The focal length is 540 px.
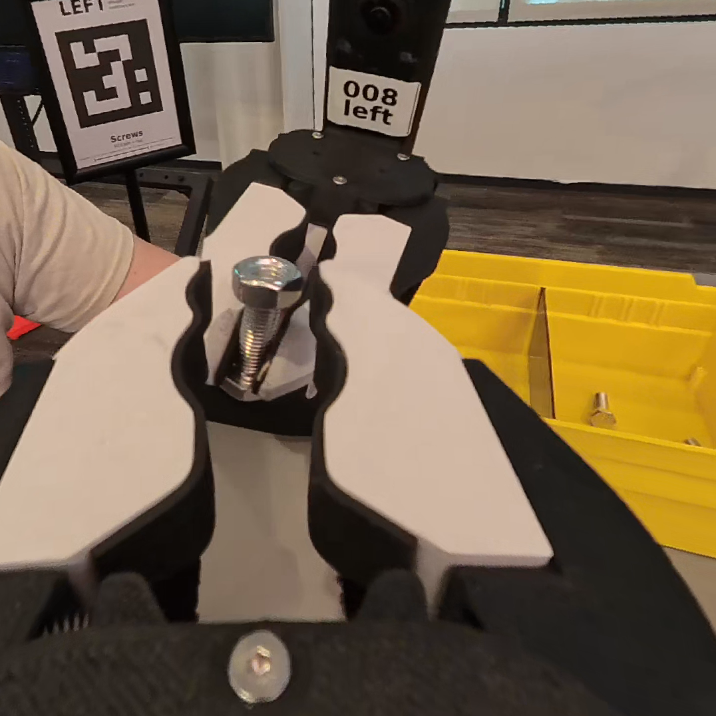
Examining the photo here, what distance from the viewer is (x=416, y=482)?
0.08 metres

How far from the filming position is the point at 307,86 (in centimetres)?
258.3

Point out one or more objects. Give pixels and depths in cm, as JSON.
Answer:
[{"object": "spare bolt", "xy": [599, 409], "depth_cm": 49.3}, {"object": "yellow bin", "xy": [695, 502], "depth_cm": 38.0}]

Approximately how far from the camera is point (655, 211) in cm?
264.6

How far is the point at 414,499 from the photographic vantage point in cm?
7.6

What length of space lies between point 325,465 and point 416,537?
0.049 ft

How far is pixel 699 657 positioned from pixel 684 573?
15.39 inches

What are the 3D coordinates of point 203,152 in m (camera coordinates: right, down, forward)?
(-0.896, -1.187, 2.855)

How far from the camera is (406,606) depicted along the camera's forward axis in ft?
0.21

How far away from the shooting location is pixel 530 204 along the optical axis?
269.9 centimetres

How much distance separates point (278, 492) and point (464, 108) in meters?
2.67

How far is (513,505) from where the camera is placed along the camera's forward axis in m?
0.08

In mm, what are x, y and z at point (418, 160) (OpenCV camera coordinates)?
(25, -88, 236)

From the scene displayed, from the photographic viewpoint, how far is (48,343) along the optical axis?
168.5 centimetres
